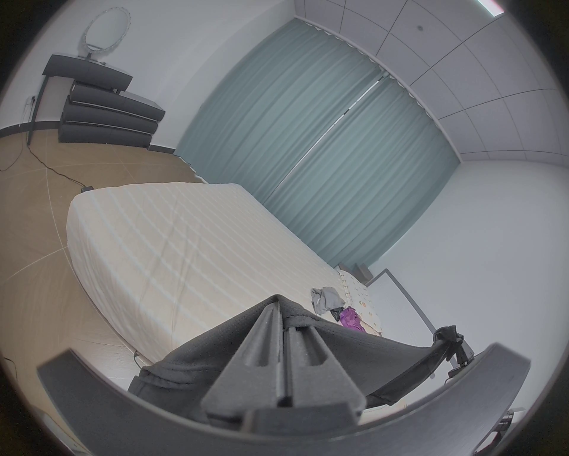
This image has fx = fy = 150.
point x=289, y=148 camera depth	1.72 m
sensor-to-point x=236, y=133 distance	1.75 m
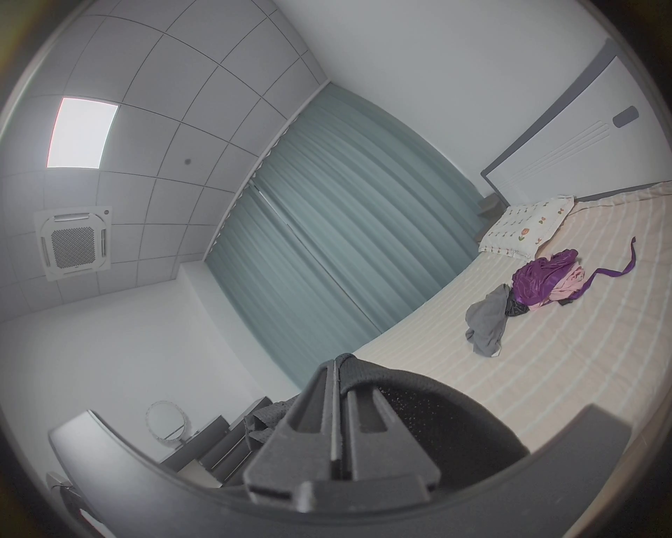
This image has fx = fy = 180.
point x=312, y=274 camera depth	2.06 m
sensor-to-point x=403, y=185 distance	1.59 m
